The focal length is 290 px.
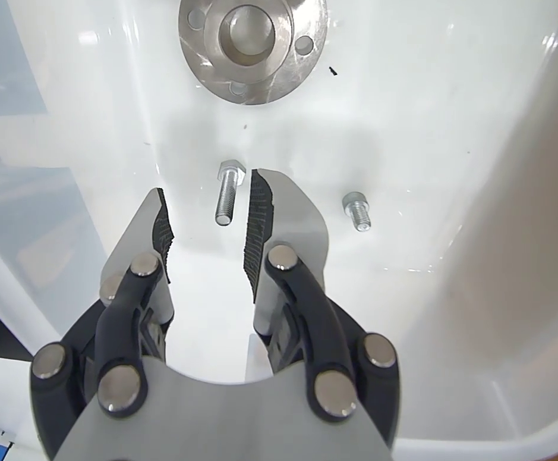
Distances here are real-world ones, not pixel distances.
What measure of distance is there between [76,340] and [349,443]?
0.066m

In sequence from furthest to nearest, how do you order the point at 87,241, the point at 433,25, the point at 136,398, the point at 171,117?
1. the point at 87,241
2. the point at 171,117
3. the point at 433,25
4. the point at 136,398

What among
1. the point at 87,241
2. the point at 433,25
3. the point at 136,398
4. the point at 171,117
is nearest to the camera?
the point at 136,398

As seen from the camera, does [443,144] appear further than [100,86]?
Yes

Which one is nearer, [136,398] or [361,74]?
[136,398]

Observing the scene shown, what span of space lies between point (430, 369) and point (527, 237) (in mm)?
80

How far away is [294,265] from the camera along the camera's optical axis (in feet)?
0.288

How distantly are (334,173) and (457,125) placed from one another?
0.059 meters

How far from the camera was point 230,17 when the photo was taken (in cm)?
8.5

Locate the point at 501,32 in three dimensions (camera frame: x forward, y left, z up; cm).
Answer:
(10.8, -8.7, 7.5)

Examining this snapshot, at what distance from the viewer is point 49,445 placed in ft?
0.171

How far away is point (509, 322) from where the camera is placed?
151 mm

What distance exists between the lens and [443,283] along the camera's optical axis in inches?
7.77

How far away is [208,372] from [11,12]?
1.168ft

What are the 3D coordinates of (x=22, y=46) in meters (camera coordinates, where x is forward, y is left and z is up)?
(0.102, 0.118, 0.085)

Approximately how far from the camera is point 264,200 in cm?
10.9

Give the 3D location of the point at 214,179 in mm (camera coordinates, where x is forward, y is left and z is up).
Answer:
(154, 38, 28)

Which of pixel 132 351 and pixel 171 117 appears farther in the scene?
pixel 171 117

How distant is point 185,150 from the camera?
0.464 feet

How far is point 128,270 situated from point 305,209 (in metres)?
0.062

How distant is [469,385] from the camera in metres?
0.157

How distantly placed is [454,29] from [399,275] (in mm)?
143

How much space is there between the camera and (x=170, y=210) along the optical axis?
17.0cm
